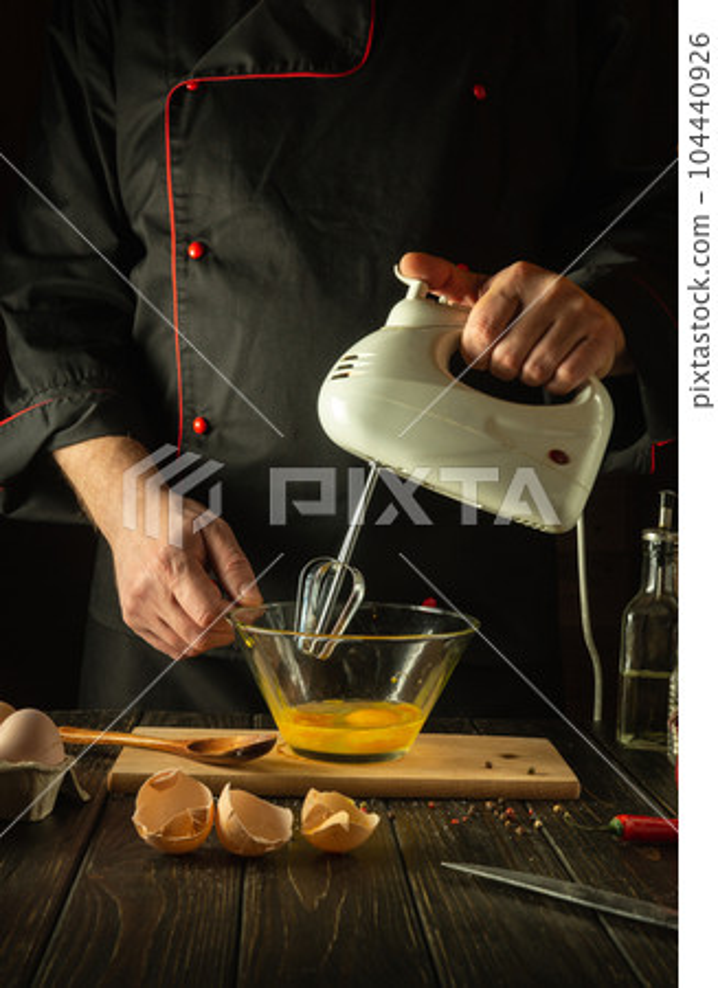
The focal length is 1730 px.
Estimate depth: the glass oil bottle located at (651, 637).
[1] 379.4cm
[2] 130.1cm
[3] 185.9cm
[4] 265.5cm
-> 2
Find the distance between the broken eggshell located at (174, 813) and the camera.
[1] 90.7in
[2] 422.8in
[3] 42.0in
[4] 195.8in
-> 3
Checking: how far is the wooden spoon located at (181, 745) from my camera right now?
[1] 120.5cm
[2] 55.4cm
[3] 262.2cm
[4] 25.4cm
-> 1
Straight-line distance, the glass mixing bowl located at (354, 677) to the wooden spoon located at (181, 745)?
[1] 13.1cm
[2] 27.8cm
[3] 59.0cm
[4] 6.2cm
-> 1
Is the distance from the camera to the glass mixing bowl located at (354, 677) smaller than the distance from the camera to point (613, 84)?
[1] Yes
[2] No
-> 1
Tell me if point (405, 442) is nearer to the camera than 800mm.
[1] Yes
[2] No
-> 2
